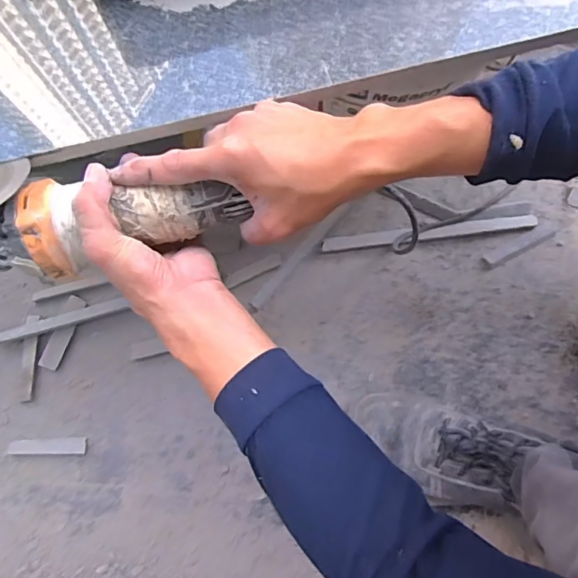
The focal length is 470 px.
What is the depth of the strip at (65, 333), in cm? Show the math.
Opposite edges: (79, 297), (46, 369)
True size ≈ 11.2 cm
Size in the image = √((79 - 46)² + (369 - 297)²) = 79 px
Depth = focal length · true size / size in the image = 470 · 11.2 / 79 = 66.6 cm
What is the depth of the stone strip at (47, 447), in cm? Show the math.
Opposite edges: (8, 446), (87, 446)
True size ≈ 10.6 cm
Size in the image = 87 - 8 = 79 px
Depth = focal length · true size / size in the image = 470 · 10.6 / 79 = 63.1 cm
